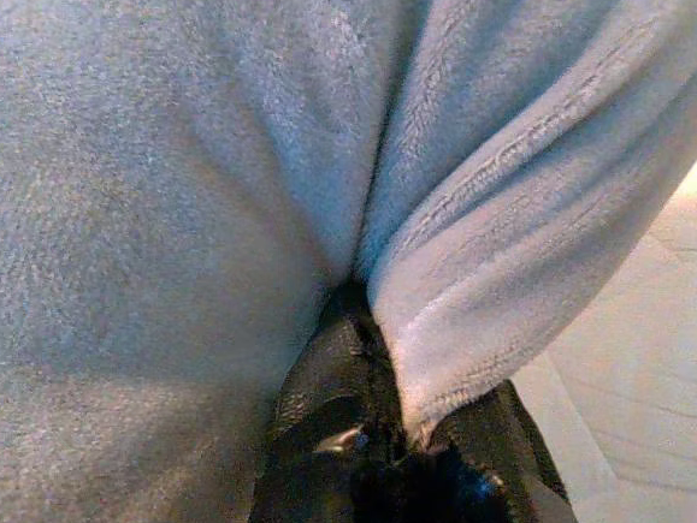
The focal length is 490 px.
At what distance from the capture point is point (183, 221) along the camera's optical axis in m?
0.066

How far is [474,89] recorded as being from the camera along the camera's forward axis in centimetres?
6.7

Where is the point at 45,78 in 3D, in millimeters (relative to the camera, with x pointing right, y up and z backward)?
(-37, 23, -61)

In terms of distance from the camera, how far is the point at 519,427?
6.5 cm

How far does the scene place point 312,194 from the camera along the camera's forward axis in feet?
0.249

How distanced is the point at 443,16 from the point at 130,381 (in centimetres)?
6.4

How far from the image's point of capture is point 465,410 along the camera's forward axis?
0.064 m

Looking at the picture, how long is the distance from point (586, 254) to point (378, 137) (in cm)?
3.3

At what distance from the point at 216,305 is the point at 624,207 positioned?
0.058m

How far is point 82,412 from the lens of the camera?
2.49 inches

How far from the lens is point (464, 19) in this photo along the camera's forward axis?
6.3 cm

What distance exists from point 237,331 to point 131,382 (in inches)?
0.67

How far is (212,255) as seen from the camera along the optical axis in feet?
0.231

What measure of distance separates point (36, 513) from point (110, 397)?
0.015 m

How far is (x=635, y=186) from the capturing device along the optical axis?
64mm

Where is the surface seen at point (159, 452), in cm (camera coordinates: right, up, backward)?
(-2.6, -2.7, -6.8)

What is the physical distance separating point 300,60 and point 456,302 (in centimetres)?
3.9

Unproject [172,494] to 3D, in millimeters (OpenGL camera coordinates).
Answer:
(-25, -34, -70)
